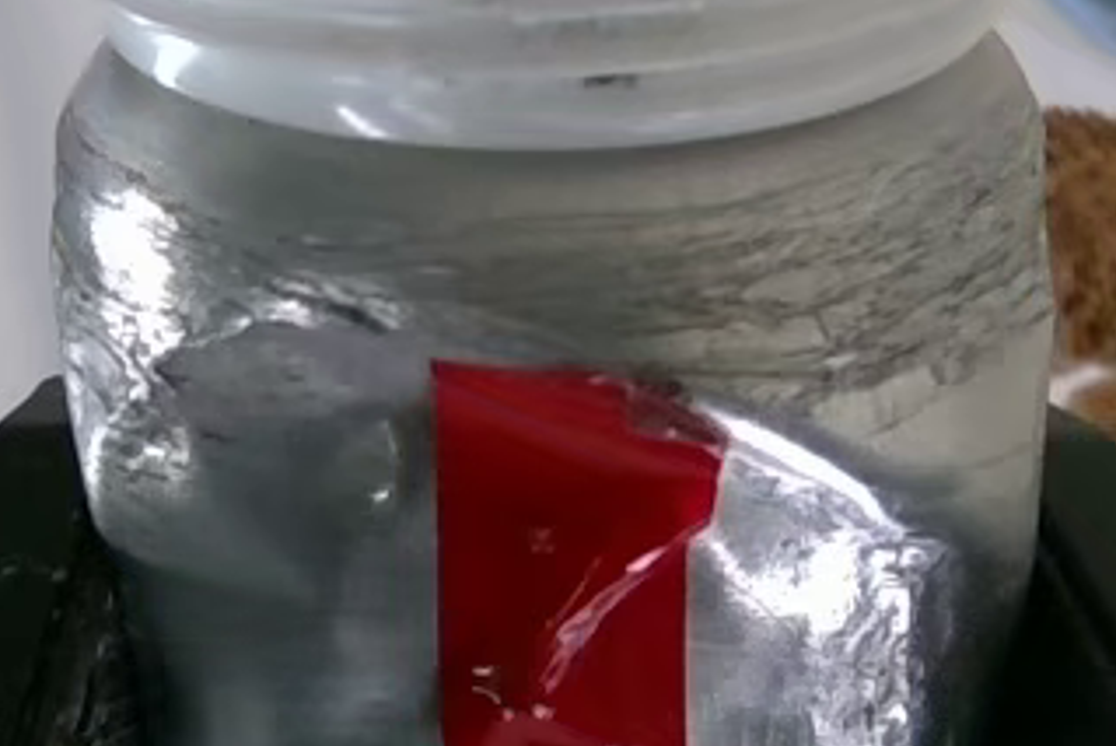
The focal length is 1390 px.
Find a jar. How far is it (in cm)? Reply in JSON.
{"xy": [561, 481], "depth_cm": 5.8}
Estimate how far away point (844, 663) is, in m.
0.062
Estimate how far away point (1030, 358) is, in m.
0.064
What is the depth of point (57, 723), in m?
0.062
